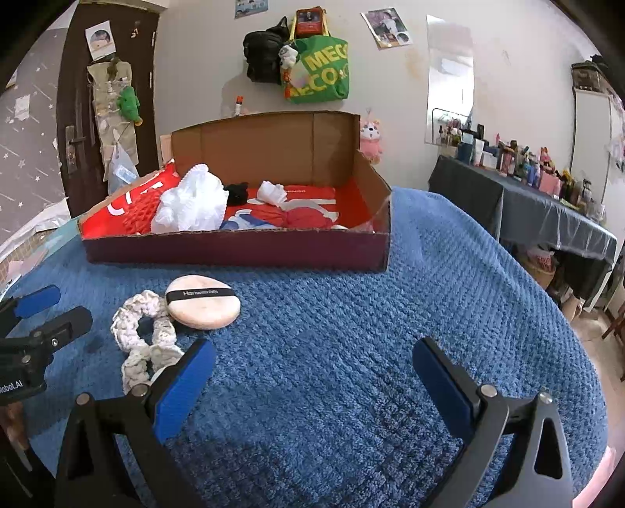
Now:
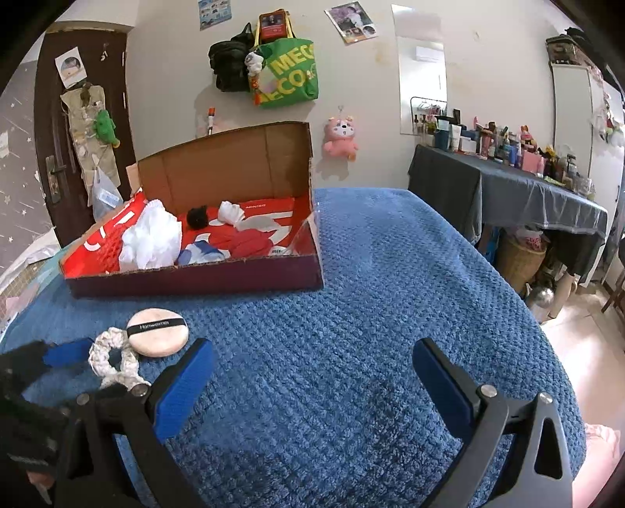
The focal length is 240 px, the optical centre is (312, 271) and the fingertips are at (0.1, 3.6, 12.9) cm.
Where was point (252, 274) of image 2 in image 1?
[318, 248]
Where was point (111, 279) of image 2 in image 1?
[143, 241]
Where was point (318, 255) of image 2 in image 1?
[390, 235]
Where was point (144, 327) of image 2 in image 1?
[188, 293]
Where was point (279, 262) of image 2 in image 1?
[353, 237]
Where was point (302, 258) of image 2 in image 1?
[376, 236]
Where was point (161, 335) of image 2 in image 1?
[209, 304]
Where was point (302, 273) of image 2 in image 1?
[371, 252]
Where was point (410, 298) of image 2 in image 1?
[465, 288]
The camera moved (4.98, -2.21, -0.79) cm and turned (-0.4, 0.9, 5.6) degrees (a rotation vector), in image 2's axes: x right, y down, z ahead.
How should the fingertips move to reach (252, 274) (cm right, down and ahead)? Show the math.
In image 1: (318, 248)
Lens distortion: small
Without the rotation = (318, 248) rotated by (0.4, -0.9, -5.6) degrees = (312, 246)
Disparity in x = 312 − 252 = 60 px
Pixels from centre = 312 − 312 = 0 px
Depth = (focal length × move right − pixels from centre × move ahead) ÷ disparity = (240 × 4.98 − 0 × (-0.79)) ÷ 60 = (1195.2 − 0) ÷ 60 = 1195.2 ÷ 60 = 19.9 cm
Right of the camera ≈ -5.2 cm
Down from the camera ≈ 0.3 cm
From the fingertips = (right, down, depth) − fingertips = (-5.2, 0.3, 19.9) − (0.1, 3.6, 12.9) = (-5.3, -3.3, 7.0) cm
Would the fingertips close on that exact spot? no
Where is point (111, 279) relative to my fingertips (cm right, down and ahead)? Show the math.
In image 1: (143, 241)
Lens distortion: too large to triangulate
Estimated depth ≈ 19.1 cm
Right of the camera ≈ -21.7 cm
Down from the camera ≈ 0.9 cm
From the fingertips = (right, down, depth) − fingertips = (-21.7, 0.9, 19.1) − (0.1, 3.6, 12.9) = (-21.8, -2.7, 6.2) cm
Would the fingertips close on that exact spot? no
